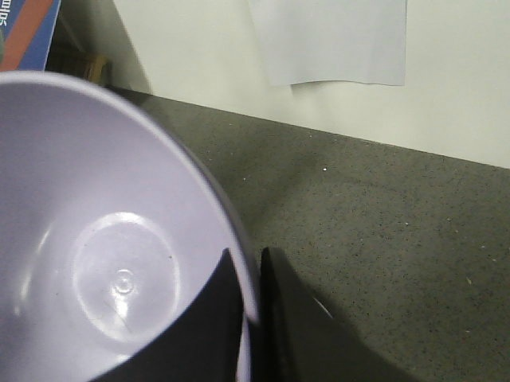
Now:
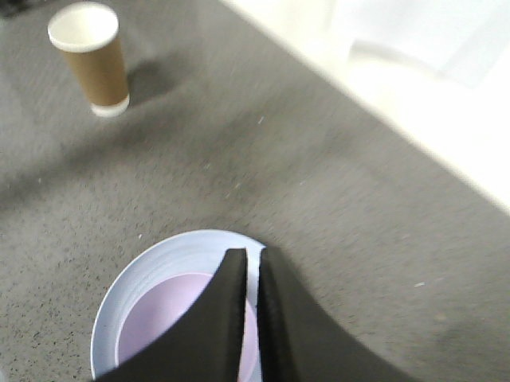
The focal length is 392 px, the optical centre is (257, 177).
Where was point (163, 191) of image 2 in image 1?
hidden
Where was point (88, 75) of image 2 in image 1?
hidden
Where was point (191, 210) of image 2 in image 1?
hidden
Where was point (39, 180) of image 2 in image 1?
hidden
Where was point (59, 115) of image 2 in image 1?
hidden
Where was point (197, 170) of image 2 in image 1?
hidden
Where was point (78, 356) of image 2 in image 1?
out of view
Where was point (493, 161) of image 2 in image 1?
[452, 130]
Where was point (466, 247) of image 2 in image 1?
[462, 212]
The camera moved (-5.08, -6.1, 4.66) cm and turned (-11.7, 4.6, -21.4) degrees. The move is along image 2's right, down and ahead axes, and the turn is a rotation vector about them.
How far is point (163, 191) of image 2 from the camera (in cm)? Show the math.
Same point in image 1: hidden, so can't triangulate
Estimated depth ≈ 52.3 cm
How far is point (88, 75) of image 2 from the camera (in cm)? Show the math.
Same point in image 1: hidden, so can't triangulate
Estimated depth ≈ 52.6 cm
